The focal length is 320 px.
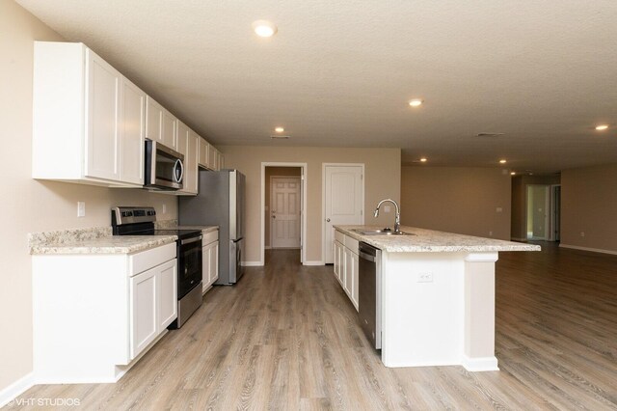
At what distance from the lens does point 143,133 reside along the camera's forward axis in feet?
9.13

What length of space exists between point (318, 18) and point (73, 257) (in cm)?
218

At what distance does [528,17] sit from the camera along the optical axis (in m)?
1.96

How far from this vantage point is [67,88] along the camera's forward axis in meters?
2.00

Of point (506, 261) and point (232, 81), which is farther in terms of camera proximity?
point (506, 261)

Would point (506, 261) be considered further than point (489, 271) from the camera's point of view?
Yes

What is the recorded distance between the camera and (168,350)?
2518mm

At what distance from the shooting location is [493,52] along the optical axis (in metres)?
2.39

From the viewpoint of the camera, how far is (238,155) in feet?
19.7

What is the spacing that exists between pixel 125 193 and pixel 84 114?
1242 mm

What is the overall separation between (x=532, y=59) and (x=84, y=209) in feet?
12.2

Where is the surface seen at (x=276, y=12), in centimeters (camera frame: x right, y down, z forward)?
(-20, -118, 193)

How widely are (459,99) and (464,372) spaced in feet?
8.77

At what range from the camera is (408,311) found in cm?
233

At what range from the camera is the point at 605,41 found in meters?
2.21

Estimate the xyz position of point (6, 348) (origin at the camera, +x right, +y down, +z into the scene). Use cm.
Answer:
(-173, 82, 181)

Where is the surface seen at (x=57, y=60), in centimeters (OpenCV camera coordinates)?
(-159, -92, 200)

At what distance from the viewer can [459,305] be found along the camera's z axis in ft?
7.73

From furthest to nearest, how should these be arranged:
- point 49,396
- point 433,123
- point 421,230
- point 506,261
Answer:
point 506,261 > point 433,123 > point 421,230 > point 49,396

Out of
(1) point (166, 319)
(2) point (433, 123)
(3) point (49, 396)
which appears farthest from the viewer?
(2) point (433, 123)

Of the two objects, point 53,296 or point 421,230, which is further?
point 421,230

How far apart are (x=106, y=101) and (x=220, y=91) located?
119 cm

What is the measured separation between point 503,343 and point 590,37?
2376 mm
